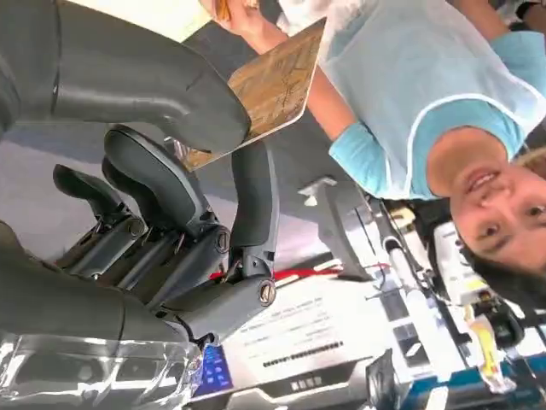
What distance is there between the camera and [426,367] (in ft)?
21.21

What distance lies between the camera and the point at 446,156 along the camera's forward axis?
0.68 metres

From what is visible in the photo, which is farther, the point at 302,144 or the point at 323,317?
the point at 323,317

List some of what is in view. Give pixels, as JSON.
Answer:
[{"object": "tan patterned card", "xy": [275, 85]}]

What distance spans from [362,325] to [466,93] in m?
6.99

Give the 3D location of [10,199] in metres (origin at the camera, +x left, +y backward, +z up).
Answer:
(1.571, -2.067, 0.033)

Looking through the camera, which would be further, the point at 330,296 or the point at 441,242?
the point at 330,296

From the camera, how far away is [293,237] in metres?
5.38

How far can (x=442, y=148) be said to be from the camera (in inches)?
27.20

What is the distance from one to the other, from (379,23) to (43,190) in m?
2.11

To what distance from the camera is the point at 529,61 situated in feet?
2.25

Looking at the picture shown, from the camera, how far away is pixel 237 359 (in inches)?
307.67

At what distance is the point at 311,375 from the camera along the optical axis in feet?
23.65

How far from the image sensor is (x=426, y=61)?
2.298 feet

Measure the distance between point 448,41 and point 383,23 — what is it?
0.434 feet

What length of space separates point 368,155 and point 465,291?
1361 mm

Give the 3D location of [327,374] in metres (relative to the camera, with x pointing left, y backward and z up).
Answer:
(-1.017, -7.109, -3.237)

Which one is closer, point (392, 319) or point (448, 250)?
point (448, 250)
